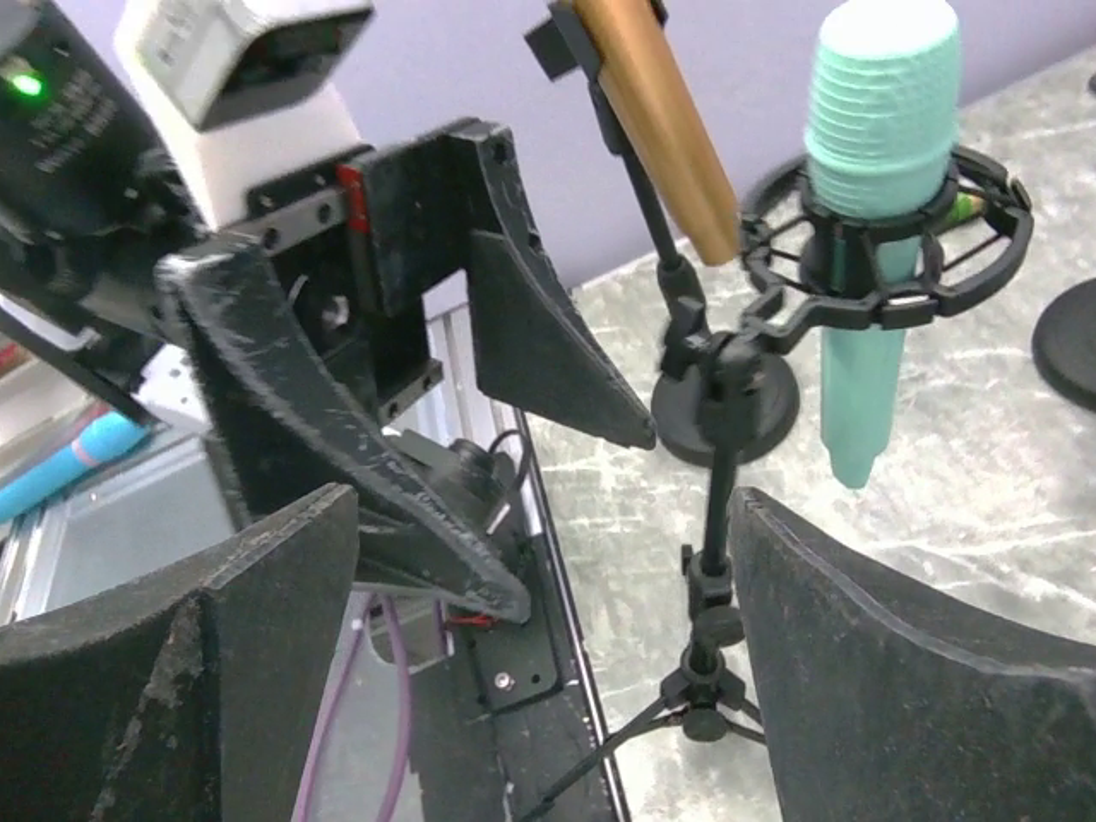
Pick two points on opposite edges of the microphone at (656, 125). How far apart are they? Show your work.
Actual size ≈ 3.1 cm
Endpoints: (629, 138), (695, 108)
Size in pixels = √((695 − 629)² + (138 − 108)²) = 72 px
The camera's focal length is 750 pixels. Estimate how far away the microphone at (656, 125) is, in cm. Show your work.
Depth = focal length × actual size ÷ size in pixels = 750 × 3.1 ÷ 72 = 32.3 cm
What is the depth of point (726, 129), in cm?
65.4
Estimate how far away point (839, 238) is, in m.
0.246
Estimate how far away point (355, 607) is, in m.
0.576
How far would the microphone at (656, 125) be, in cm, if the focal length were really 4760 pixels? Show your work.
Depth = focal length × actual size ÷ size in pixels = 4760 × 3.1 ÷ 72 = 204.9 cm
